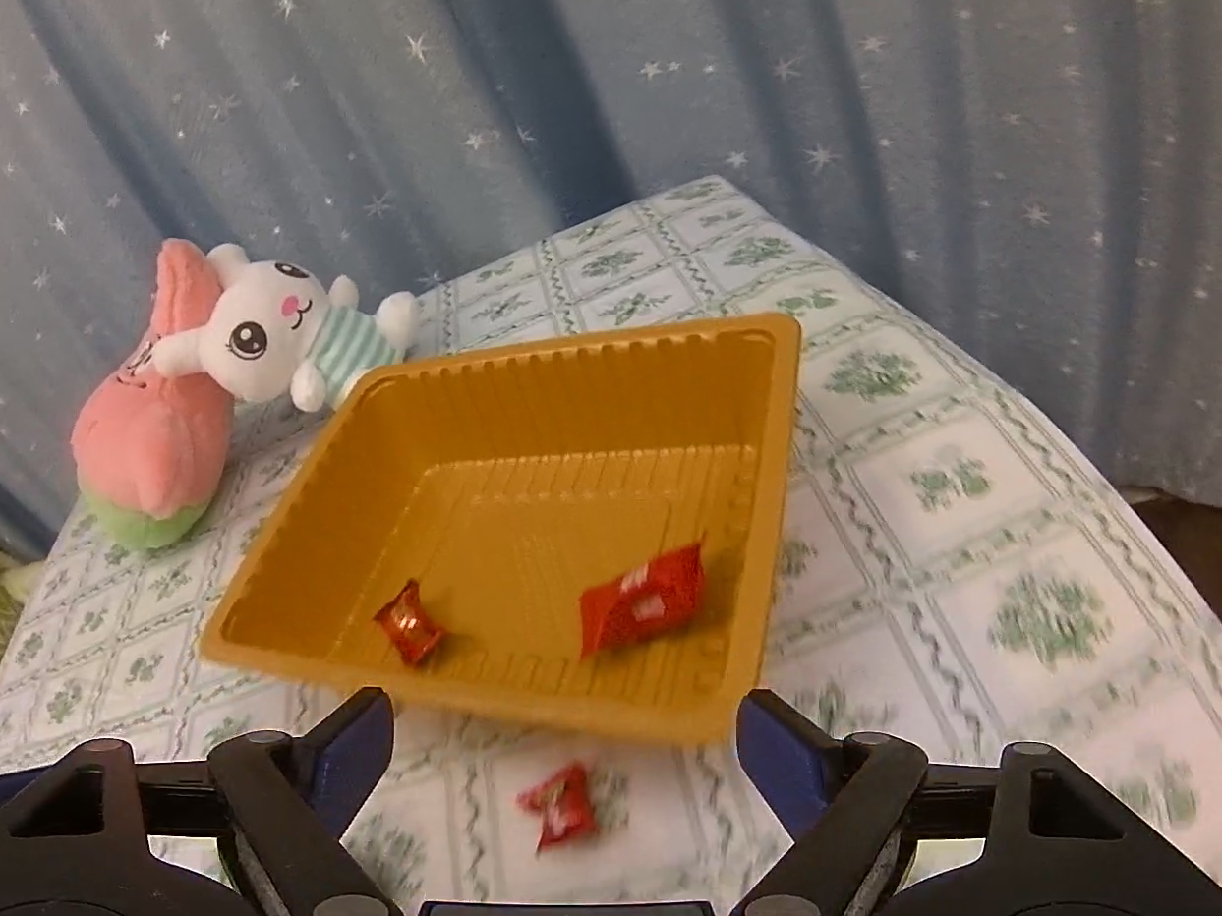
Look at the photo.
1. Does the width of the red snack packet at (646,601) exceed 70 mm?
no
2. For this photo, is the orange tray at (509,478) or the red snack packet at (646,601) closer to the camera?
red snack packet
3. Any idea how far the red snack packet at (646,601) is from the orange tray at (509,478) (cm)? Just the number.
15.4
